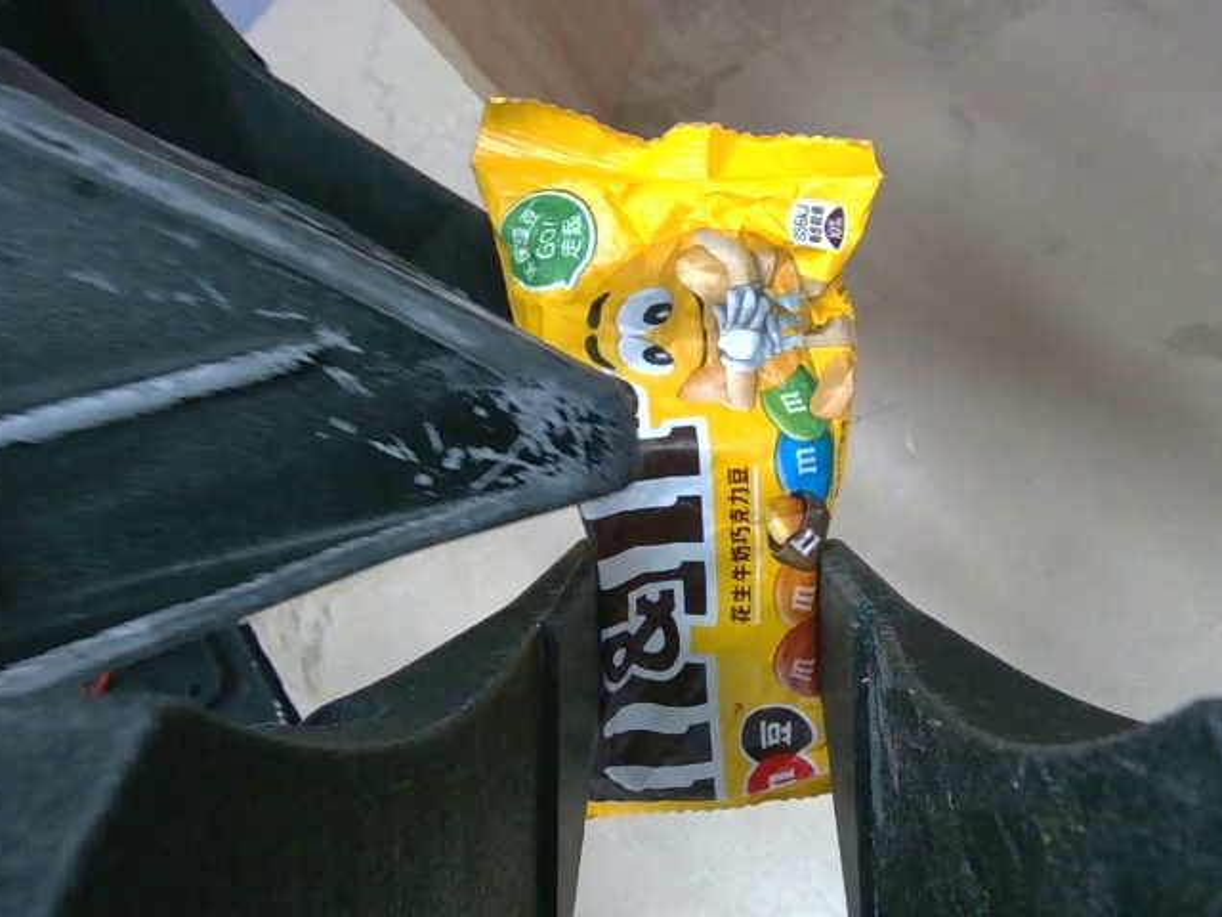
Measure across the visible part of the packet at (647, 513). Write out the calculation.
Actual size ≈ 11.3 cm
Opposite edges: (622, 813), (680, 126)
Apparent size = √((680 - 622)² + (813 - 126)²) = 689 px
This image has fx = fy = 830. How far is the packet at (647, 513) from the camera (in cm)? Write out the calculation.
Distance = focal length × actual size / apparent size = 830 × 11.3 / 689 = 13.6 cm
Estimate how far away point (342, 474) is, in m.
0.089
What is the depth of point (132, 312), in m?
0.078
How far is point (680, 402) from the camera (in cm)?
12.8
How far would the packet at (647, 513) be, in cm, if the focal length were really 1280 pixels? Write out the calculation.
Distance = focal length × actual size / apparent size = 1280 × 11.3 / 689 = 21.0 cm
